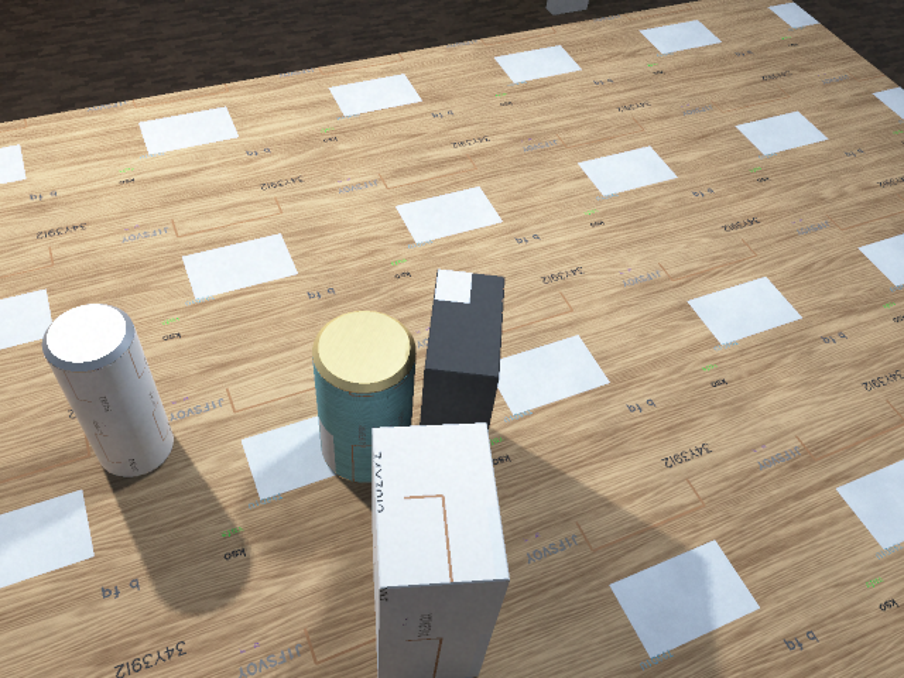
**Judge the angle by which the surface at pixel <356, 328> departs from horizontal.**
0 degrees

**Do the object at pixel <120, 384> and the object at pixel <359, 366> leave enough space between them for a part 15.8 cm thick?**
No

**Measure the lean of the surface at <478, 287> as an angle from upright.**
90 degrees

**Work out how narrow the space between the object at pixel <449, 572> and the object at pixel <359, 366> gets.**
4.9 cm

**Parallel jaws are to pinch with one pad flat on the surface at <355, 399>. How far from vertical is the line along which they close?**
89 degrees

